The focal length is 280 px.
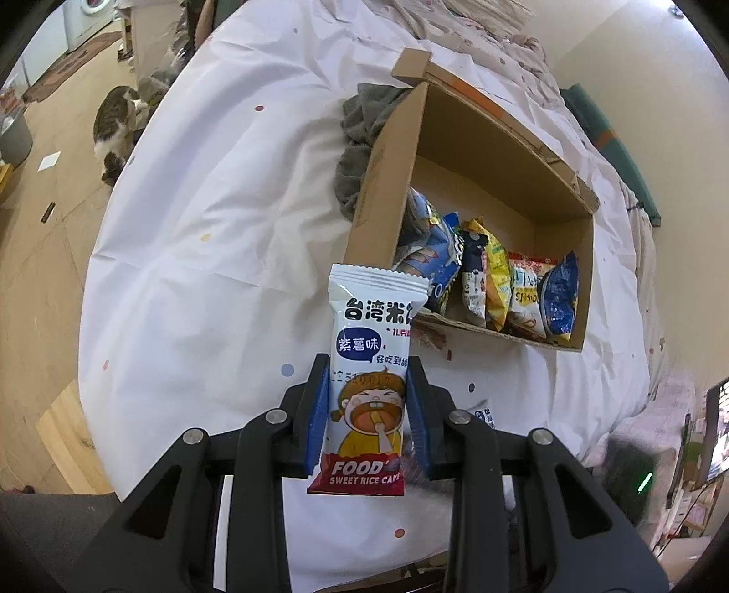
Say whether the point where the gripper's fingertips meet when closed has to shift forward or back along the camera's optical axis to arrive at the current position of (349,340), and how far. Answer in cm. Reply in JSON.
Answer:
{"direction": "back", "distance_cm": 2.1}

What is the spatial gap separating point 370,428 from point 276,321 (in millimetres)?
141

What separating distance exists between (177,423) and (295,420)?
0.533 ft

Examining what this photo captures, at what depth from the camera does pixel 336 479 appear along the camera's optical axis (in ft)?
0.312

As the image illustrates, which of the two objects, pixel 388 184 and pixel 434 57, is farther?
pixel 434 57

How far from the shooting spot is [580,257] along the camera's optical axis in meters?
0.283

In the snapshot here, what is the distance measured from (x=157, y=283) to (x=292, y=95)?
272 mm

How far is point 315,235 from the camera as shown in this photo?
25.4 centimetres

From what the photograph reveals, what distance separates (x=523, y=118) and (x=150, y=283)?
87.5 centimetres

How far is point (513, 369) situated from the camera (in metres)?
0.310

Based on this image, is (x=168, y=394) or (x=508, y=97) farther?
(x=508, y=97)

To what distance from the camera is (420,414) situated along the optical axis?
0.270 ft

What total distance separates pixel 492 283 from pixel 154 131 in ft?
1.226

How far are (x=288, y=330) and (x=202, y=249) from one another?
0.338 feet

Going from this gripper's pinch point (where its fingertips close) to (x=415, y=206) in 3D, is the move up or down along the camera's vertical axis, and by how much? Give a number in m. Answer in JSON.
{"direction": "up", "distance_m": 0.098}

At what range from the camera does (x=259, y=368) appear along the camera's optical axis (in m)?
0.203

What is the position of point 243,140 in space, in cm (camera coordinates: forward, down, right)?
(24.5, -16.0, -12.9)

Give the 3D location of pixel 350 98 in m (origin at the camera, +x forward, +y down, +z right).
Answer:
(0.308, -0.257, -0.020)

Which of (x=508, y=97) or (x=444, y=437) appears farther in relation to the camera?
(x=508, y=97)

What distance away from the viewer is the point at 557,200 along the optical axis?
10.92 inches

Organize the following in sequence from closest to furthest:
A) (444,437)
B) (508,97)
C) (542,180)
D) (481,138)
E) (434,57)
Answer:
(444,437), (481,138), (542,180), (434,57), (508,97)

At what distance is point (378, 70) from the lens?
0.362 meters

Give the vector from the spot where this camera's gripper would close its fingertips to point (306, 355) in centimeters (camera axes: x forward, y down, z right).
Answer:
(8.9, 1.6, -4.8)

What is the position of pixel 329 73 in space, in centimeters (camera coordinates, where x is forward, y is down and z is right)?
(33.2, -33.6, -5.6)

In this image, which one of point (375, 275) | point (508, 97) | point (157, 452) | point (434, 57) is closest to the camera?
point (375, 275)

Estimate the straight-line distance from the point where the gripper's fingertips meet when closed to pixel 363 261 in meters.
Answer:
0.085

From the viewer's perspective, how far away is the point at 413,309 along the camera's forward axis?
115 millimetres
